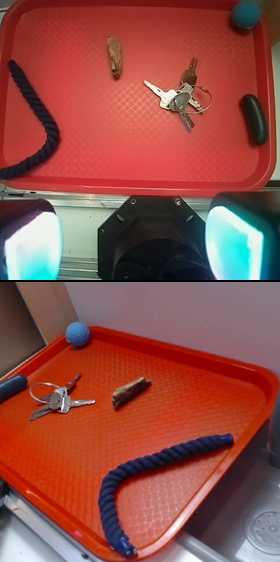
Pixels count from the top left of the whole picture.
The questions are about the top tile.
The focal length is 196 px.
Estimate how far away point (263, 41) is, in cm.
26.8
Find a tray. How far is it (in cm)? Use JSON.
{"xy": [95, 150], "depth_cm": 28.0}
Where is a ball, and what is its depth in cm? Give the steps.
Location: (246, 14)
Edge pixels: (231, 15), (260, 15)
Apparent size = 260 - 231 = 29 px
True size ≈ 4.1 cm
Depth = focal length * true size / apparent size = 196 * 4.1 / 29 = 27.7 cm
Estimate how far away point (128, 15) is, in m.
0.29
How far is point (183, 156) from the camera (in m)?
0.28
